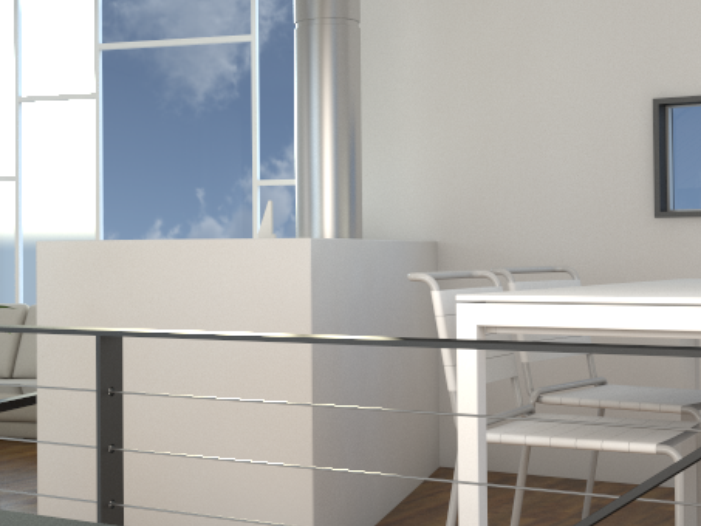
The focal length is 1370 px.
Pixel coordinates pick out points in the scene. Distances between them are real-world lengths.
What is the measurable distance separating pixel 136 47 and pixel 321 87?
13.2ft

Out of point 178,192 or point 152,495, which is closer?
point 152,495

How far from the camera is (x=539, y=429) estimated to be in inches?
111

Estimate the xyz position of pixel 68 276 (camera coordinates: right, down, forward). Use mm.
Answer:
(-736, 35, 3543)

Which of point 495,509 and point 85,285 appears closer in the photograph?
point 85,285

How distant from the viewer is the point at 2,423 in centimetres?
589

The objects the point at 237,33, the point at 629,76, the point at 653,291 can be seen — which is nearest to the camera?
the point at 653,291

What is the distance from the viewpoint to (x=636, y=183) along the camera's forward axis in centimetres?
482

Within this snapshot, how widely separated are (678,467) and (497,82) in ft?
12.7

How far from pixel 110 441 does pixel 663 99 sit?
3.35 metres

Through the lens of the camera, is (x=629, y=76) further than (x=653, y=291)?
Yes

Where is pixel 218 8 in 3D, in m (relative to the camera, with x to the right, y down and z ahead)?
(-0.78, -1.52, 8.11)

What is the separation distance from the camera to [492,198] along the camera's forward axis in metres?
5.08

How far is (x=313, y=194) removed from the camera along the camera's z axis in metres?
4.45

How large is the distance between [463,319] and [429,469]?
8.39 ft

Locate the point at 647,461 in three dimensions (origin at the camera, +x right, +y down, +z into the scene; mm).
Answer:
(1011, 679, 4818)

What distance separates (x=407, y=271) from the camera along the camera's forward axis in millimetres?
4621

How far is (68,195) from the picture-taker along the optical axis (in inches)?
329

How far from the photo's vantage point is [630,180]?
4830 mm

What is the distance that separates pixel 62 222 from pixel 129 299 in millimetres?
5011

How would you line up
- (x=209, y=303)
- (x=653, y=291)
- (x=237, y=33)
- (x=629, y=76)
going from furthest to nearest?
(x=237, y=33)
(x=629, y=76)
(x=209, y=303)
(x=653, y=291)

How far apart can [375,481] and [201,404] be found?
32.6 inches

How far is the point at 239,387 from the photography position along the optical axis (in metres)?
3.44
